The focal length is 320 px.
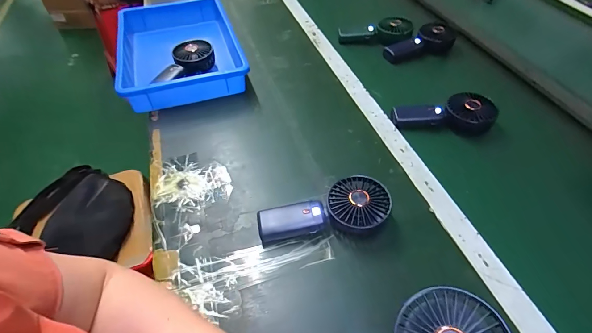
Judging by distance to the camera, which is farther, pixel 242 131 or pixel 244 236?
pixel 242 131

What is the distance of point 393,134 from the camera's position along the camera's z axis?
58.9 cm

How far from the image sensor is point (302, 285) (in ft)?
1.322

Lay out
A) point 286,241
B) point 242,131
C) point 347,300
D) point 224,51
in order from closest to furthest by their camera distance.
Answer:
point 347,300 → point 286,241 → point 242,131 → point 224,51

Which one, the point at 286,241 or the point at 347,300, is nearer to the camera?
the point at 347,300

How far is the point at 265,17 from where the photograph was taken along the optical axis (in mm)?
915

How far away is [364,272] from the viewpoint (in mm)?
412

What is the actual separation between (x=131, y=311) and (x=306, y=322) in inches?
7.34

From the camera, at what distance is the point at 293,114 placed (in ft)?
2.037

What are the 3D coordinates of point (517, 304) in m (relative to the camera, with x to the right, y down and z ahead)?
(0.271, 0.168, 0.391)

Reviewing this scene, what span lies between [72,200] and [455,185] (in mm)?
755

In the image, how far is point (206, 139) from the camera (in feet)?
1.957

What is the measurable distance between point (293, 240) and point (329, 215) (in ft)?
0.198

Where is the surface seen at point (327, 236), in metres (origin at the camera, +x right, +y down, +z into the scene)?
(0.045, 0.098, 0.446)

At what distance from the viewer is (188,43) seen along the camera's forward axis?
0.712m

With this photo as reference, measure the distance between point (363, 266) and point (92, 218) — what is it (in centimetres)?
54.3

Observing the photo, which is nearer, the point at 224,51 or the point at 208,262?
the point at 208,262

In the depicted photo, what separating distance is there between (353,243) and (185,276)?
8.81 inches

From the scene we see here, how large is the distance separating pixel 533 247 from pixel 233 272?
21.11 inches

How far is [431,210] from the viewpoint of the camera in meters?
0.475

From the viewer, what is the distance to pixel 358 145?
0.569 metres

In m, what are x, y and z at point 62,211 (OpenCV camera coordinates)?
(-0.451, 0.087, 0.616)

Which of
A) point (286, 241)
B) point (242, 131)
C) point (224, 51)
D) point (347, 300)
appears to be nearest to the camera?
point (347, 300)
